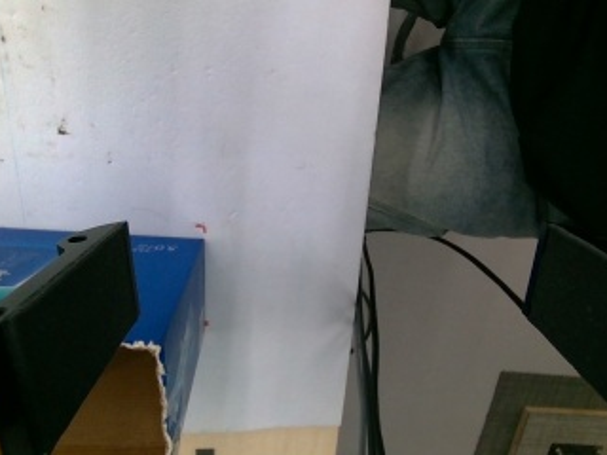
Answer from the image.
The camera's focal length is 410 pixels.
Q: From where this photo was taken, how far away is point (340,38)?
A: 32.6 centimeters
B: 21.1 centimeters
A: A
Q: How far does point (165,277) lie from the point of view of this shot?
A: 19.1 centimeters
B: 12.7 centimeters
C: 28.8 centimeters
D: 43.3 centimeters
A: C
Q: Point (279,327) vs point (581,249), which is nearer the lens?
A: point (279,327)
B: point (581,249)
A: B
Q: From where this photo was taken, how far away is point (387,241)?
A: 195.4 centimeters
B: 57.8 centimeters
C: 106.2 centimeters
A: C
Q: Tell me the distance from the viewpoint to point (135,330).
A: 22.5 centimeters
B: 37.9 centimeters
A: A
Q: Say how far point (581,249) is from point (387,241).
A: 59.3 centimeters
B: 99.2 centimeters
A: B
